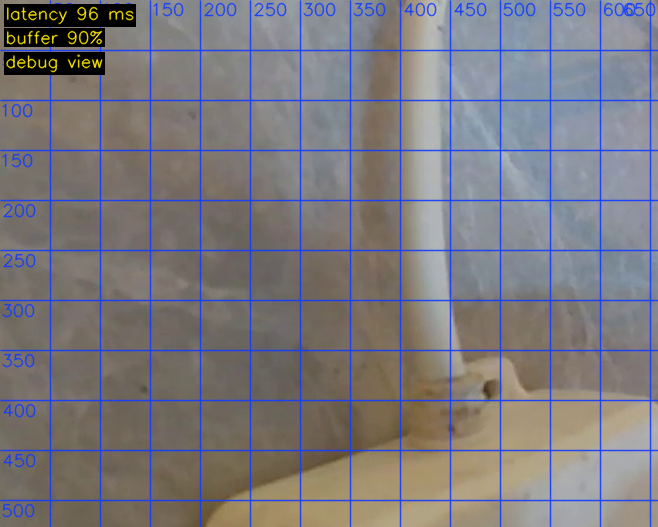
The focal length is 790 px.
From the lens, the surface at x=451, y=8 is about 14.0 cm away.
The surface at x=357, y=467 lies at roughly 10.4 cm from the camera.
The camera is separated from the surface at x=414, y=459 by 10.5 cm.
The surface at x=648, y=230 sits 17.7 cm from the camera.
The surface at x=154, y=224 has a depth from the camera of 10.1 cm.
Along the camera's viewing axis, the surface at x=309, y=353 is 11.5 cm out.
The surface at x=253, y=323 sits 10.9 cm from the camera.
